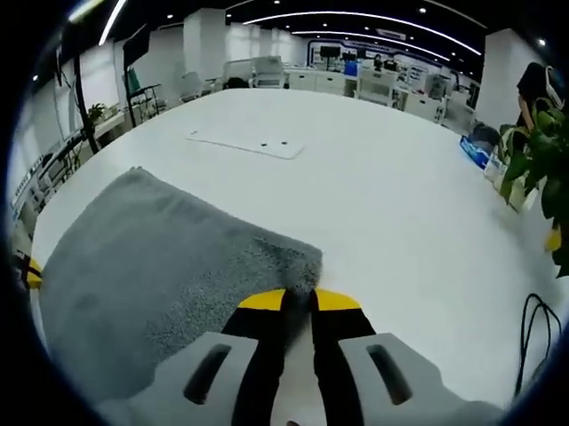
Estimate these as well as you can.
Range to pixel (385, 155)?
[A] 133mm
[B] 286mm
[B] 286mm
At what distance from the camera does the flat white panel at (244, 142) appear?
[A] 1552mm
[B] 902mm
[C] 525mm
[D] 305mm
[D] 305mm
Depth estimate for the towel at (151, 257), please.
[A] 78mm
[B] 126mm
[B] 126mm
